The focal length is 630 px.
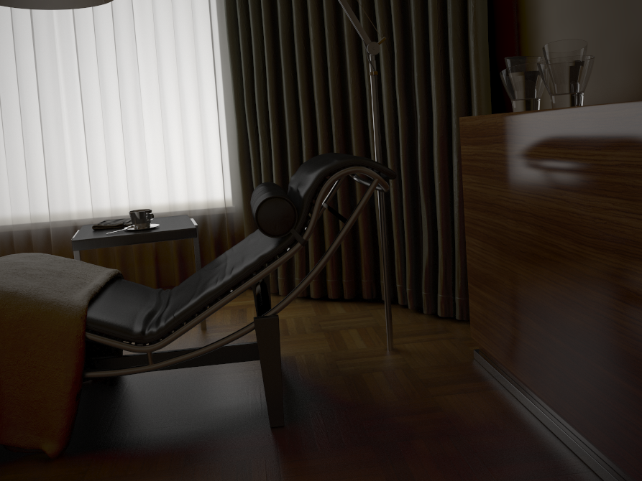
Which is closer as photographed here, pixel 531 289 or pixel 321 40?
pixel 531 289

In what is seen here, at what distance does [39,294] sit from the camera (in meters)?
1.89

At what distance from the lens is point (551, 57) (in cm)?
179

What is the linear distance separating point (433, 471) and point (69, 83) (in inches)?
113

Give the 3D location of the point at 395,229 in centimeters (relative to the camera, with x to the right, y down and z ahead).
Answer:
(35, -6, 307)

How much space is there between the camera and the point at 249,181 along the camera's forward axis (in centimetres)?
359

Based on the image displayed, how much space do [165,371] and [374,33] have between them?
1.79 meters

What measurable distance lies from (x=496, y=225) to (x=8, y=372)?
1532 millimetres

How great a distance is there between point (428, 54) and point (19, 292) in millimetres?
1922

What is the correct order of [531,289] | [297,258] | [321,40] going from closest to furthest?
[531,289] → [321,40] → [297,258]

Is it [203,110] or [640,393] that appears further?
[203,110]

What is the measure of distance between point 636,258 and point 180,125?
9.13 feet

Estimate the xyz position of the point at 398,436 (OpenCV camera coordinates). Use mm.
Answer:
(220, 556, 1875)

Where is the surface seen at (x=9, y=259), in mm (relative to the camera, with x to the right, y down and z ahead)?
(-1094, 67, 2221)

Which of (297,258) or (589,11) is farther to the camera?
(297,258)

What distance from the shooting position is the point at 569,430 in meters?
1.77

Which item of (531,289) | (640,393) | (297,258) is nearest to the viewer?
(640,393)

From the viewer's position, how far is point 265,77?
11.0 feet

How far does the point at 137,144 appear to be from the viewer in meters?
3.57

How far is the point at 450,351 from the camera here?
8.27 feet

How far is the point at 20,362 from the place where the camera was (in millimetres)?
1849

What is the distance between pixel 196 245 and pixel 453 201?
1.19m

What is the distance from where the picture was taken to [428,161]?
2846 millimetres
